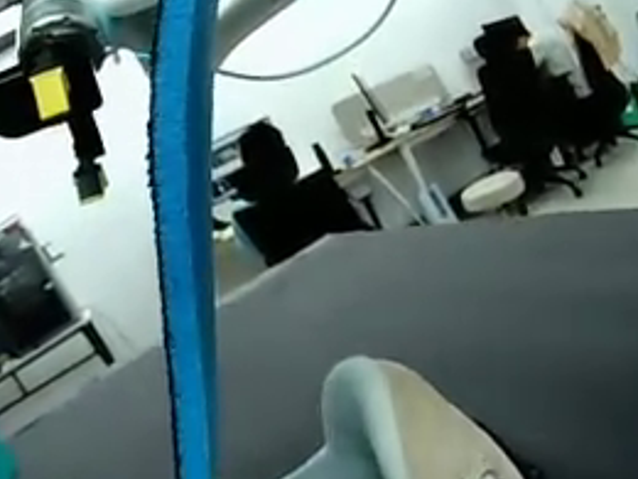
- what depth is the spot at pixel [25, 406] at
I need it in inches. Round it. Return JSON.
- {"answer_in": 101}
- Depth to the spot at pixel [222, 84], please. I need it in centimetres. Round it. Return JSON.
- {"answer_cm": 328}
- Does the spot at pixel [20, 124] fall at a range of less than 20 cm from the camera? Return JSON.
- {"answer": false}
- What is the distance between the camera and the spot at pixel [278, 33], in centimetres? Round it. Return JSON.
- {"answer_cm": 347}
